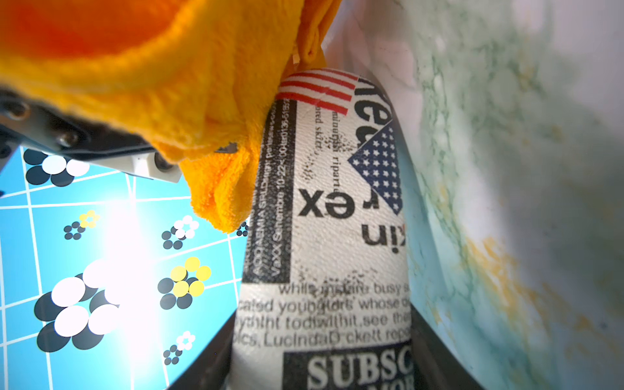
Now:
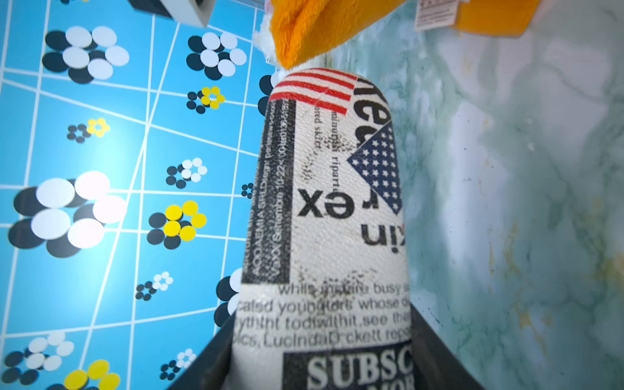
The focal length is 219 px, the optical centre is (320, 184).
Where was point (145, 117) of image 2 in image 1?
[129, 194]
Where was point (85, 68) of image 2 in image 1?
[64, 171]
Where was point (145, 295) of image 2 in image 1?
[172, 359]
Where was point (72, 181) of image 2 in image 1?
[80, 276]
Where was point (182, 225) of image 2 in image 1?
[190, 282]
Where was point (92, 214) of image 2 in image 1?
[105, 300]
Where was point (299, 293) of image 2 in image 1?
moved
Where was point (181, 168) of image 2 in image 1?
[174, 229]
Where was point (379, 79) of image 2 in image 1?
hidden
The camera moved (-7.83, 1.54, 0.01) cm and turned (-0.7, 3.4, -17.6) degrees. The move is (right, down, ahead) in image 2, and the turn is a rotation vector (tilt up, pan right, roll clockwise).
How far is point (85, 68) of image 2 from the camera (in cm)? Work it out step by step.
In image 1: (64, 171)
Lens distortion: small, but non-square pixels can throw off triangulation
Estimated depth ≈ 46.7 cm
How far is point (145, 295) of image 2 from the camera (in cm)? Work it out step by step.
In image 1: (172, 359)
Lens distortion: small, but non-square pixels can throw off triangulation
Estimated depth ≈ 48.1 cm
